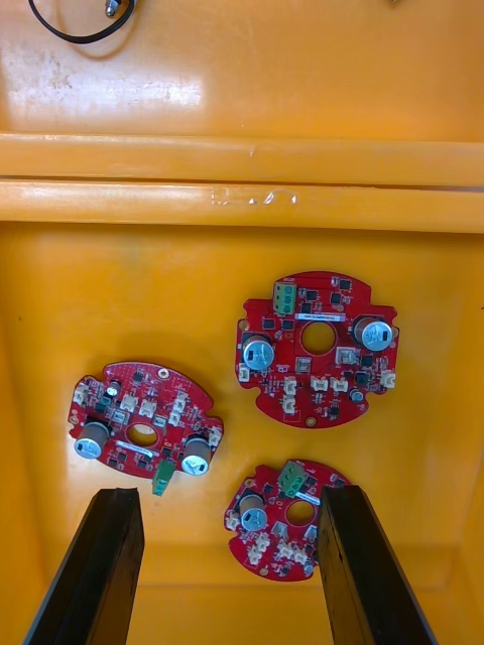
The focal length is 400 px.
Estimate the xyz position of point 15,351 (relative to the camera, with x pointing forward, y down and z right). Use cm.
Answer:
(23.4, 2.3, -12.9)

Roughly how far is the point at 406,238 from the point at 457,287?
0.139 feet

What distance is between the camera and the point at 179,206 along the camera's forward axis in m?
0.147

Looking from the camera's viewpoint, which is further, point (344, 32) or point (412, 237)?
point (412, 237)

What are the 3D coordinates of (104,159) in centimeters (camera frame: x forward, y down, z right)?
(14.2, -5.5, -4.6)

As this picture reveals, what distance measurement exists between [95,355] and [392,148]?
0.616ft

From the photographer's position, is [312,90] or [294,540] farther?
[294,540]

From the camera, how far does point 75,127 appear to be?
0.198m

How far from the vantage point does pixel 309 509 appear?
0.266 metres

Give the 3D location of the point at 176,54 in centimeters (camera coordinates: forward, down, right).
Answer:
(18.8, -12.3, -2.7)

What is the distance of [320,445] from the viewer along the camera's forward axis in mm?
254

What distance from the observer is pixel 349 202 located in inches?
5.77

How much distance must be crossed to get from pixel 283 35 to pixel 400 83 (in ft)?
0.201

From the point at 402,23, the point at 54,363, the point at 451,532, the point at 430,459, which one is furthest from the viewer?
the point at 451,532

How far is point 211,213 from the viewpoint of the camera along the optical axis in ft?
0.485

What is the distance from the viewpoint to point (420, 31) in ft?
0.606

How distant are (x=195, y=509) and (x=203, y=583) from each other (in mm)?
70

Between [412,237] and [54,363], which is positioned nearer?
[412,237]

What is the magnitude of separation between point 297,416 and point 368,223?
0.412 feet

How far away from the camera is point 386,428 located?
251 mm

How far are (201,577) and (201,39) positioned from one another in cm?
34.2

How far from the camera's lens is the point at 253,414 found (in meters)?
0.247

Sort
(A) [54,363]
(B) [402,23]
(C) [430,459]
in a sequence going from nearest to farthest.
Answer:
(B) [402,23], (A) [54,363], (C) [430,459]
